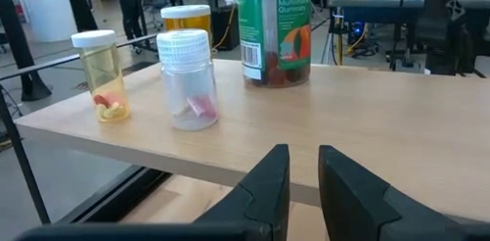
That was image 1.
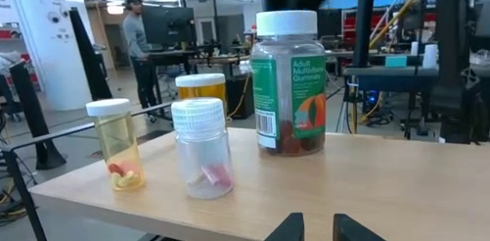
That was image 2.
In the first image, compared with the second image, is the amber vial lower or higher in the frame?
Higher
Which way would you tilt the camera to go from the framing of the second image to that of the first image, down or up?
Down
